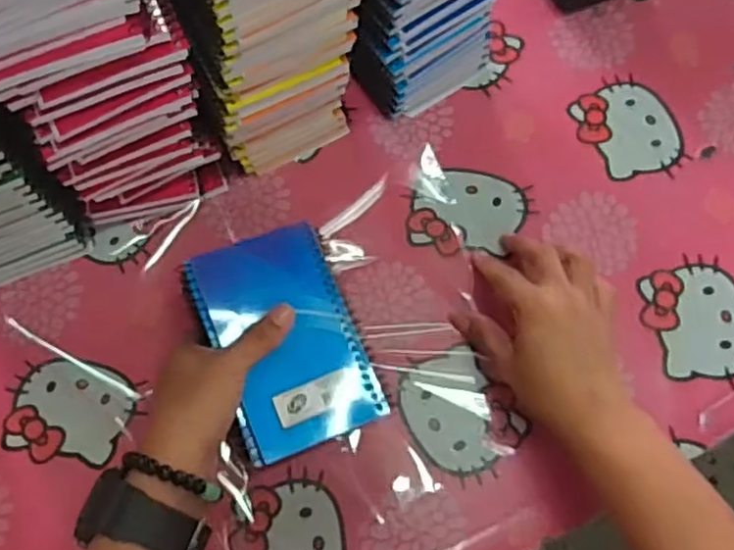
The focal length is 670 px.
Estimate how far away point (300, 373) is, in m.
0.408
